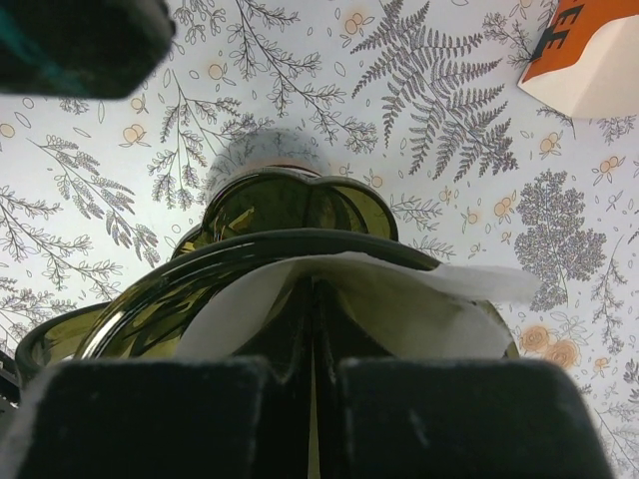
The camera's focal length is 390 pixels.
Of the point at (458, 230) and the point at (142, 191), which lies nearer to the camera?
Between the point at (142, 191) and the point at (458, 230), the nearer to the camera turns out to be the point at (142, 191).

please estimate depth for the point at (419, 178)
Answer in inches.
Along the camera's viewing axis, the point at (419, 178) is 11.7 inches out.

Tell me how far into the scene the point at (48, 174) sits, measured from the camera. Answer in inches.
Relative to the camera, the point at (48, 174) sits at a depth of 10.0 inches.

